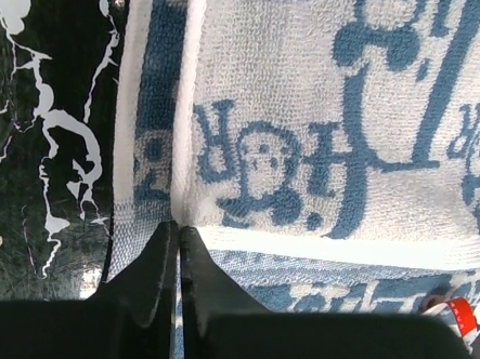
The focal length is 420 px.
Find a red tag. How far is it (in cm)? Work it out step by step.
Location: (459, 306)
Opposite edges: (456, 298), (470, 331)
Span in the image = sqrt((470 - 456)^2 + (331 - 298)^2) = 36 px
Real span ≈ 2.0 cm
Distance from the camera = focal length * real span / span in the image = 420 * 2.0 / 36 = 23.3 cm
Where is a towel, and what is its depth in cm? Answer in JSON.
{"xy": [353, 114], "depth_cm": 14.8}
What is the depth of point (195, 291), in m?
0.087
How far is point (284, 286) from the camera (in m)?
0.195
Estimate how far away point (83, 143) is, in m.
0.131
